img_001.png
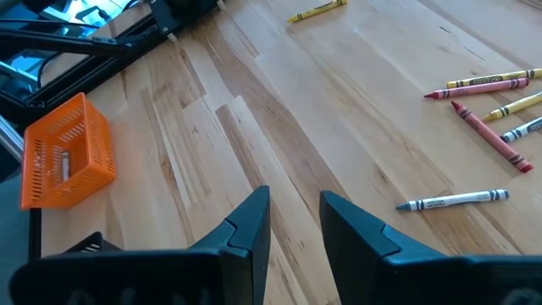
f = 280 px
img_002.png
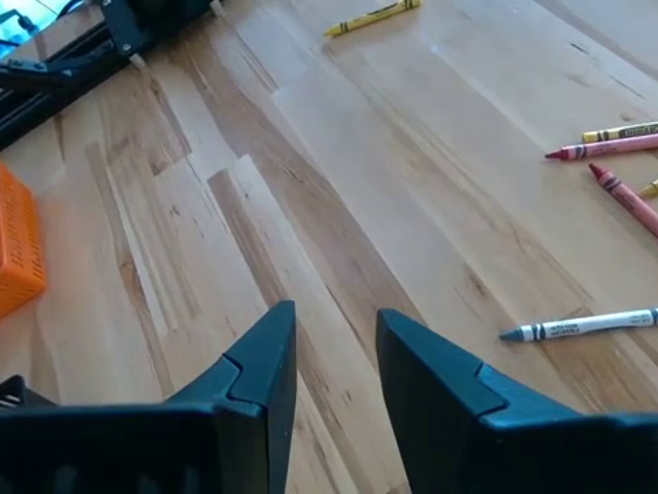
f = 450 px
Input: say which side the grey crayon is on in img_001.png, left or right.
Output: Right.
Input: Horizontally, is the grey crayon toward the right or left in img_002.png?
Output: Right.
